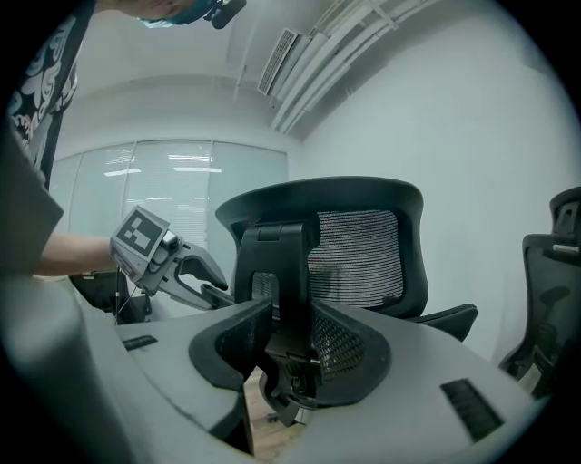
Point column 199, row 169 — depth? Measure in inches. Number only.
54.4
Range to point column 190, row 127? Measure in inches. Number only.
50.8
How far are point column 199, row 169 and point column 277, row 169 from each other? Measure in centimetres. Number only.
101.8
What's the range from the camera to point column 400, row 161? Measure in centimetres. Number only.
81.0
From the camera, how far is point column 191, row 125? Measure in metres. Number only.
1.291
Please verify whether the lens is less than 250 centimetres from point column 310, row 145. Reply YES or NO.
YES
